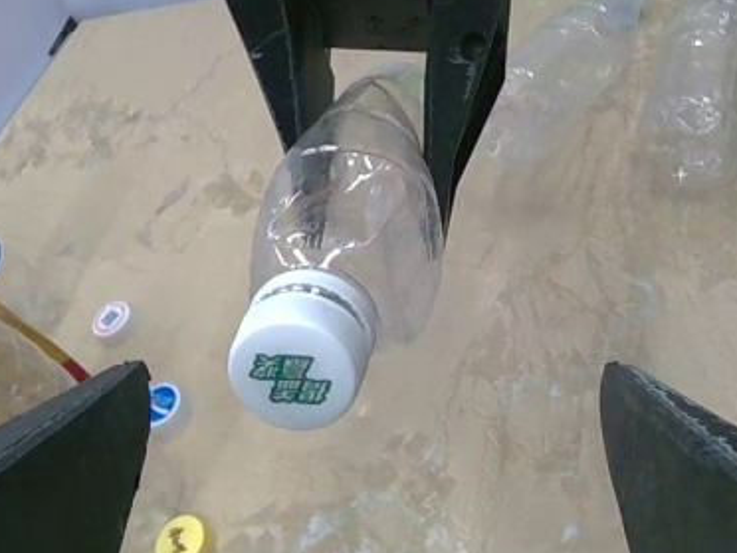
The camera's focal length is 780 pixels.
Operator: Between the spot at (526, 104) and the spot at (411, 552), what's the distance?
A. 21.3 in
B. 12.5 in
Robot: B
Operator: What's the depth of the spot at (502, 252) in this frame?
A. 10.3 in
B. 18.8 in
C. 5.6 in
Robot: B
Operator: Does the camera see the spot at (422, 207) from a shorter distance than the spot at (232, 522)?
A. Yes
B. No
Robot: A
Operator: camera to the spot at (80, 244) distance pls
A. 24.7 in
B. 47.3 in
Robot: A
